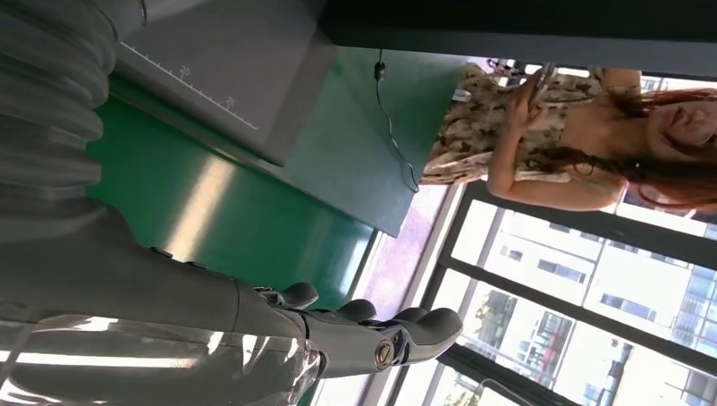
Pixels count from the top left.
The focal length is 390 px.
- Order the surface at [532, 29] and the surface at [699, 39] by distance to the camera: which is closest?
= surface at [699, 39]
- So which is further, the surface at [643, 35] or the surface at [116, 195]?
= surface at [116, 195]
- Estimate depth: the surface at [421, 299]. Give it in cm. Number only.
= 213.1
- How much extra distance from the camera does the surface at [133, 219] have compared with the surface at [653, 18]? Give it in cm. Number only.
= 11.1
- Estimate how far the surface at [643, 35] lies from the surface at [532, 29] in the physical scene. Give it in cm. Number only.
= 6.2
